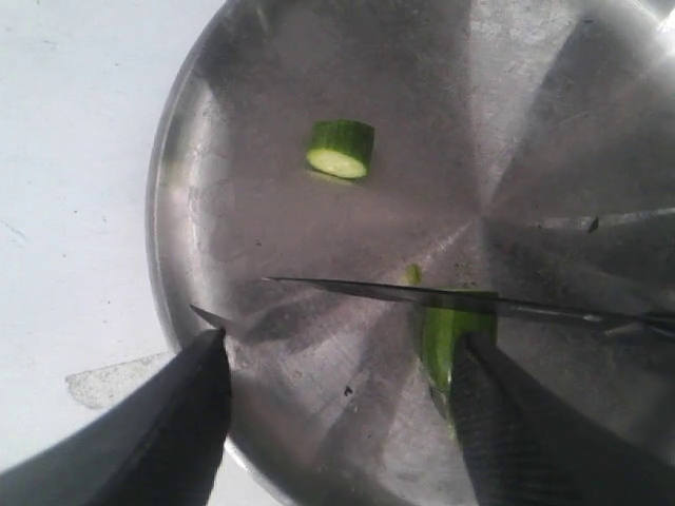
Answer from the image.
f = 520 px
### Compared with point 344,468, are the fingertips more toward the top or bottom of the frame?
Top.

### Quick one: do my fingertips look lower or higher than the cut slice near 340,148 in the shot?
Lower.

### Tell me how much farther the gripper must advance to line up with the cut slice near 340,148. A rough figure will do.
Approximately 6 centimeters.

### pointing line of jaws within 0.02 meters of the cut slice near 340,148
No.

